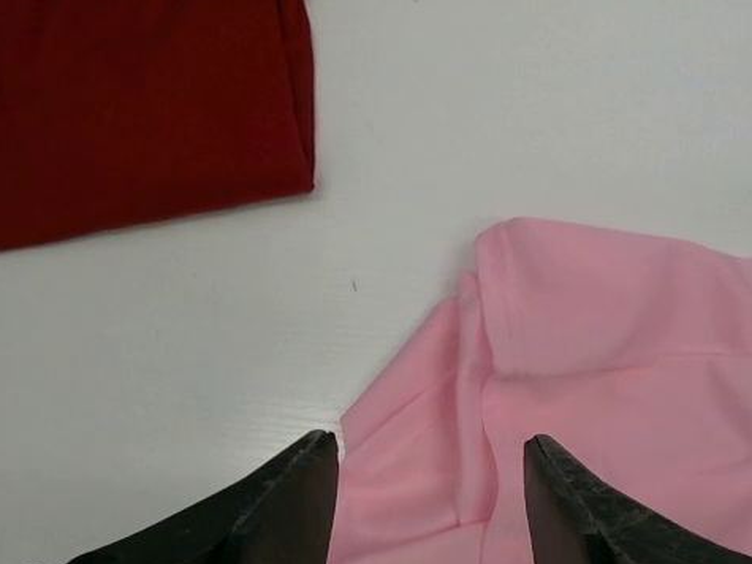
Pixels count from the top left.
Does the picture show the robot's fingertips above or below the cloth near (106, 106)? Below.
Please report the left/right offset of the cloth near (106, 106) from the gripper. 19.4 cm left.
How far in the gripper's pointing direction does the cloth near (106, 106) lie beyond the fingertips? Around 26.3 cm.
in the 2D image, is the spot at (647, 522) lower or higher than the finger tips Lower.
